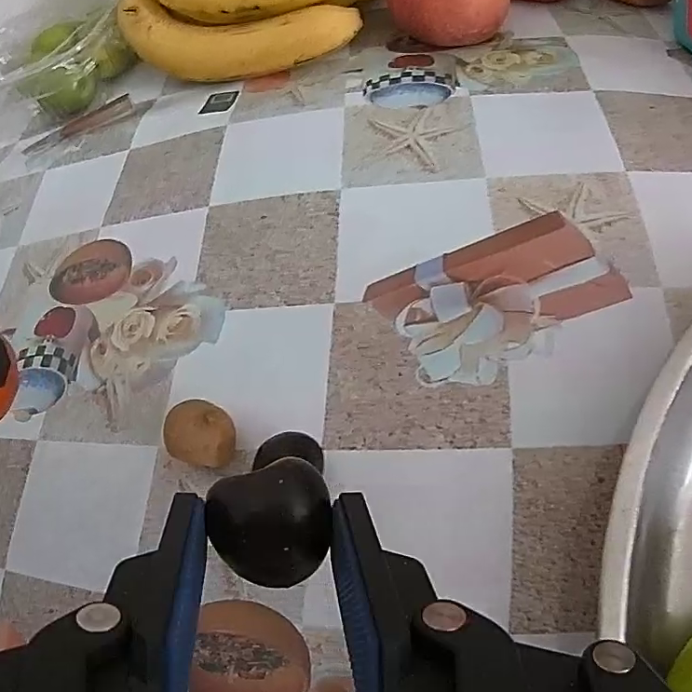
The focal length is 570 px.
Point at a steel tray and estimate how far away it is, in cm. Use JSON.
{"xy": [683, 395], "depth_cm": 13.9}
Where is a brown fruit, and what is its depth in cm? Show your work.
Position in the image: (201, 433)
Edges: (163, 434), (237, 434)
Span in pixels = 237 - 163 = 74 px
Real span ≈ 2.7 cm
Depth = focal length * real span / span in pixels = 570 * 2.7 / 74 = 20.8 cm
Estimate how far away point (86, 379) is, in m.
0.259
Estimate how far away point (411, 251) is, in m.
0.230
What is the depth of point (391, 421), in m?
0.199
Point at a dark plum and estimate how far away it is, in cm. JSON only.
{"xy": [269, 522], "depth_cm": 11.8}
